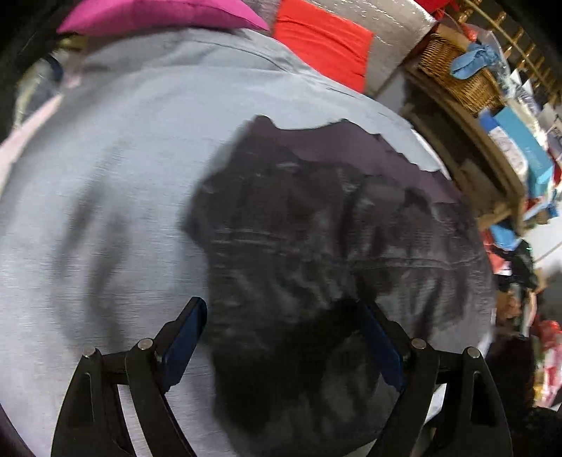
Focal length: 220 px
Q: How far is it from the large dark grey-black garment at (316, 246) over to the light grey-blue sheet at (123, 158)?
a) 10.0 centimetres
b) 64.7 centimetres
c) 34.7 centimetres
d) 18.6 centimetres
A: d
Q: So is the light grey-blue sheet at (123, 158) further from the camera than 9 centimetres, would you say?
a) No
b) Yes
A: b
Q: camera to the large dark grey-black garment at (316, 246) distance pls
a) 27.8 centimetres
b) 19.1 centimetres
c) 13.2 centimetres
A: c
